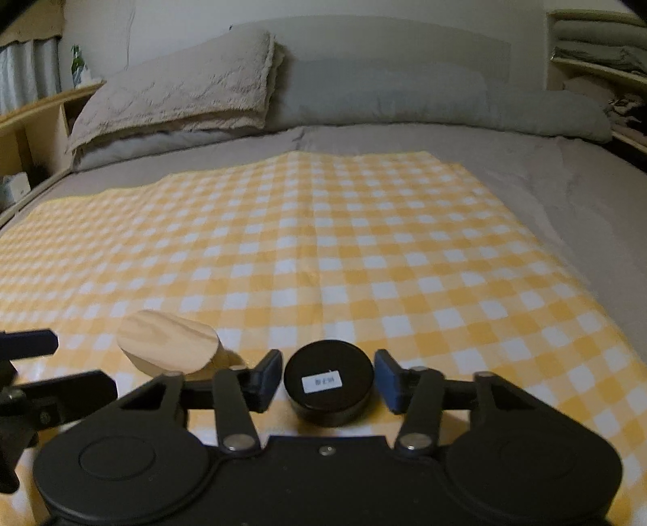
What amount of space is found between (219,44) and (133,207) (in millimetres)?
638

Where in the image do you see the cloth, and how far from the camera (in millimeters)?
[364, 242], 290 millimeters

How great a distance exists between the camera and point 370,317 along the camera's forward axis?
210 millimetres

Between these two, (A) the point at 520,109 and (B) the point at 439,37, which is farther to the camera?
(B) the point at 439,37

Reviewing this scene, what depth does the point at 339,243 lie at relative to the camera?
290 millimetres

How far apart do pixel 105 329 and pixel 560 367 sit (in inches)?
14.02

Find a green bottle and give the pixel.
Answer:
[79, 65]

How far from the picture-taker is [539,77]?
2.984 feet

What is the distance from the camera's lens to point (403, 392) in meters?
0.10

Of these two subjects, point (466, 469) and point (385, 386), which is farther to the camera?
point (385, 386)

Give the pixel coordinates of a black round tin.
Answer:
[327, 382]

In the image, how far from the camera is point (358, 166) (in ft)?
1.54

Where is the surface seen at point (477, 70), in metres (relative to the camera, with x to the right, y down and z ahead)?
(0.550, -0.788, 0.824)

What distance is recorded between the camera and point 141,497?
0.03 m

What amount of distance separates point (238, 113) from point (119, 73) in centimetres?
55.9

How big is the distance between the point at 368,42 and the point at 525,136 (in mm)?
655

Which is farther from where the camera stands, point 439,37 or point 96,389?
point 439,37

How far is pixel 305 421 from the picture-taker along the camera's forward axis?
0.494ft

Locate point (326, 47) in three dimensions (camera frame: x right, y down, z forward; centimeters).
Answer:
(-1.4, -86.0, 86.4)

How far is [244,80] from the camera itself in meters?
0.64
